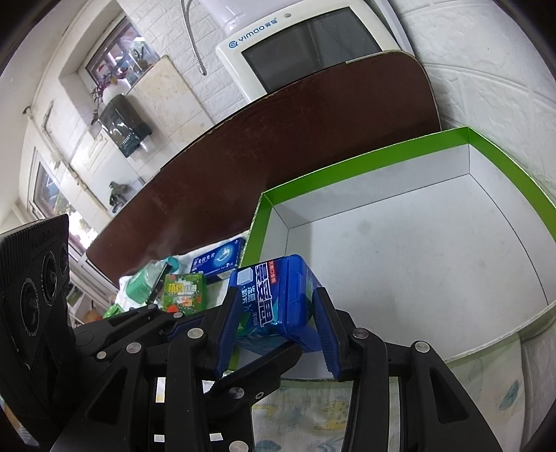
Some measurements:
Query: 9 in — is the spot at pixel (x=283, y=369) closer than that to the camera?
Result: Yes.
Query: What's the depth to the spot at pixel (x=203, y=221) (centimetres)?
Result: Looks like 30.8 cm.
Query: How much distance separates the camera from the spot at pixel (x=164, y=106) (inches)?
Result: 24.0 in, roughly.
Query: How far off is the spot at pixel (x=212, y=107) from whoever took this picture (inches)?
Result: Estimated at 24.8 in.
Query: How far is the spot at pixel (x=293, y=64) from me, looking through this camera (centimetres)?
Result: That's 19.2 cm.
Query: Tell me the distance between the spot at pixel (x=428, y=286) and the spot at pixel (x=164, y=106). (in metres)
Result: It comes to 0.890 m.
